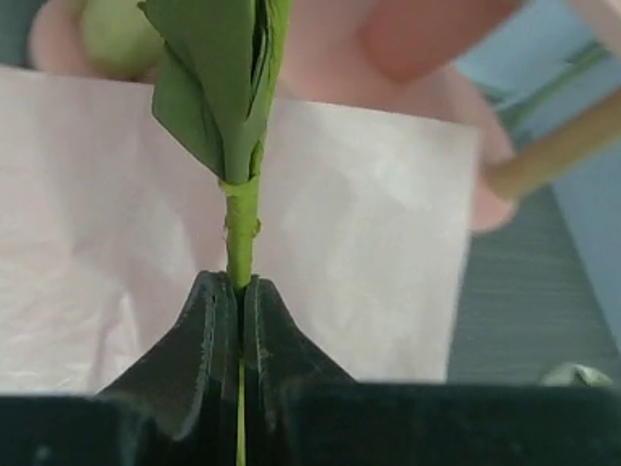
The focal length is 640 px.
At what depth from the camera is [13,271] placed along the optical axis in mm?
442

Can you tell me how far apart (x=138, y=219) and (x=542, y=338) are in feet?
1.738

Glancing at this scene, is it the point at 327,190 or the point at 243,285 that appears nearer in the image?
the point at 243,285

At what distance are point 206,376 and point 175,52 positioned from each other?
5.8 centimetres

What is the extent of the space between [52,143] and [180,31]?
1.397ft

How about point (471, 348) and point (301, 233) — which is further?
point (471, 348)

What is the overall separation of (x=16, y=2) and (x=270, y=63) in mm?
554

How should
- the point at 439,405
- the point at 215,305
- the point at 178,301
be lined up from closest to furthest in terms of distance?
the point at 439,405
the point at 215,305
the point at 178,301

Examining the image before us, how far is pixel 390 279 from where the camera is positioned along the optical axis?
436mm

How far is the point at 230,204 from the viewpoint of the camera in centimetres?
11.9

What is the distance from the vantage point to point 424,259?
1.442 feet

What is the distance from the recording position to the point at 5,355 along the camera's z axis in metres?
0.415

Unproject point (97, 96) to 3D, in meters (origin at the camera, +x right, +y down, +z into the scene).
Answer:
(-0.169, -0.109, 0.487)

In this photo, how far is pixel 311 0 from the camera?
1.538 feet

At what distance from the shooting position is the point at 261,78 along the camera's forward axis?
0.106 m

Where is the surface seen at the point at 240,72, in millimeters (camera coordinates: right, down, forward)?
(-12, -27, 103)

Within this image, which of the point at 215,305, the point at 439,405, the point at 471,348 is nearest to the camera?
the point at 439,405

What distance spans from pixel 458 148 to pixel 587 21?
5.13 inches

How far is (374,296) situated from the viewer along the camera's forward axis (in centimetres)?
43.6

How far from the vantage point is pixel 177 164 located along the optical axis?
0.462m

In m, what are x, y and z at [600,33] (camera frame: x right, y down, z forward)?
(0.143, -0.100, 0.324)

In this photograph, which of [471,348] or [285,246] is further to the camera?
[471,348]

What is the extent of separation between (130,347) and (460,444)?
463 millimetres
